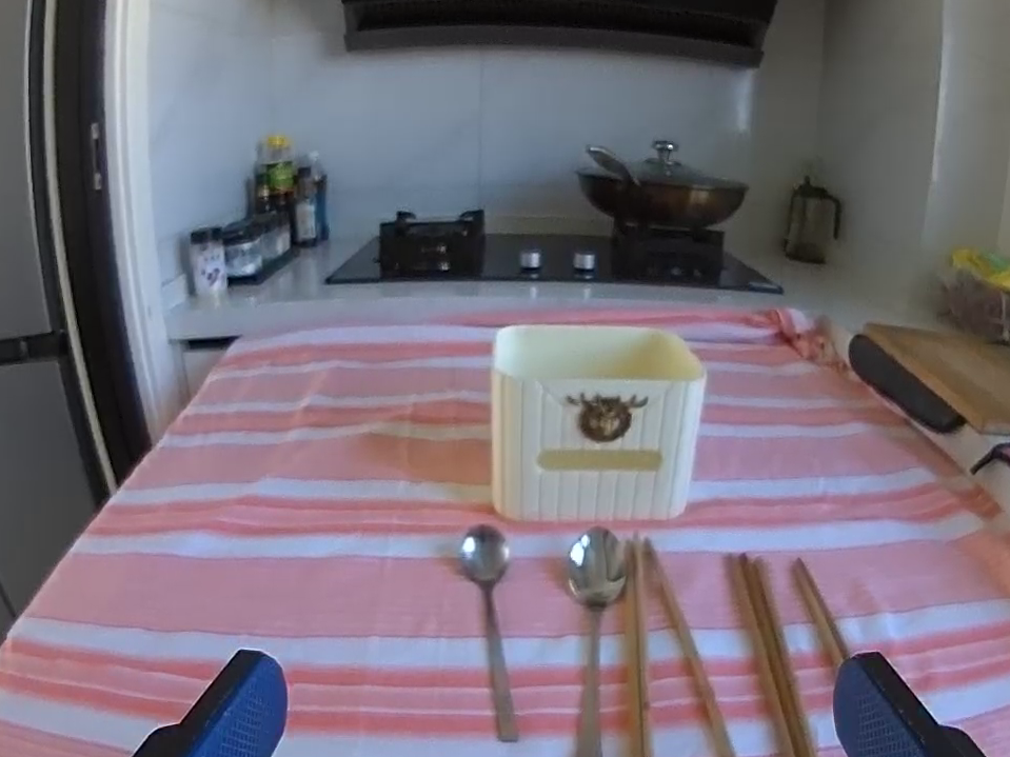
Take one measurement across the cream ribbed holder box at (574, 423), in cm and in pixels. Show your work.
Actual size ≈ 15.5 cm
Endpoints: (492, 422), (698, 426)
Apparent size = √((698 − 492)² + (426 − 422)²) = 206 px
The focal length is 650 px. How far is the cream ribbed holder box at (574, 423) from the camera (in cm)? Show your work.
Depth = focal length × actual size ÷ apparent size = 650 × 15.5 ÷ 206 = 48.9 cm
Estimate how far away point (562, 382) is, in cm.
45.6
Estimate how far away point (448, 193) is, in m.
1.34
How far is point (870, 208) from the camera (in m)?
1.11
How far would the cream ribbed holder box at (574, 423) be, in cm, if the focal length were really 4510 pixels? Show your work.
Depth = focal length × actual size ÷ apparent size = 4510 × 15.5 ÷ 206 = 339.3 cm
